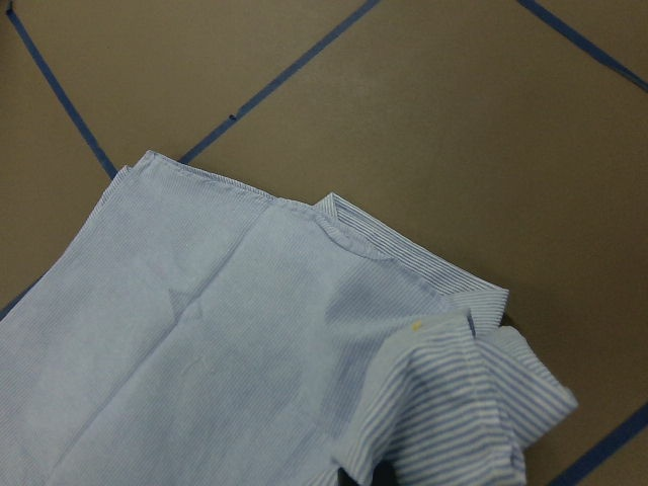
When pixel (538,245) and pixel (223,142) are compared by camera distance, the farther is pixel (223,142).
When pixel (246,131) and pixel (311,397) are compared by camera distance, the farther is pixel (246,131).
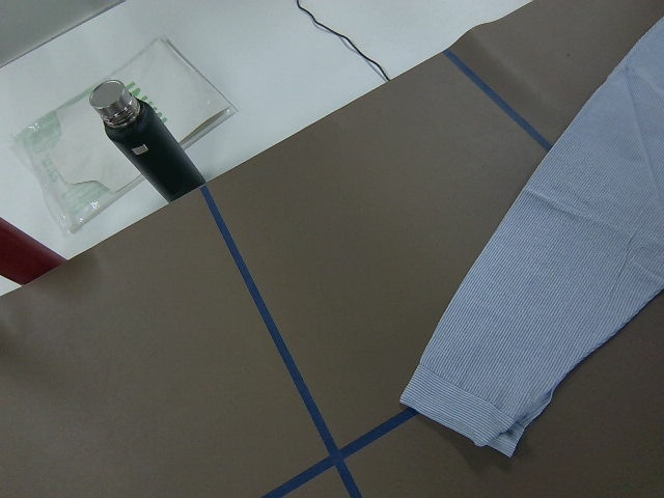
When pixel (462,254) and pixel (374,34) are compared by camera distance, the farther is pixel (374,34).
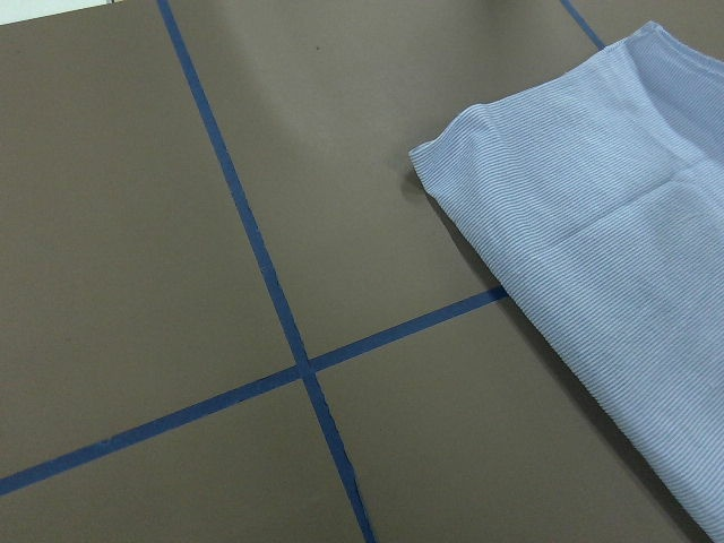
When pixel (662,207) and pixel (249,493) are compared by camera distance, the farther is pixel (662,207).
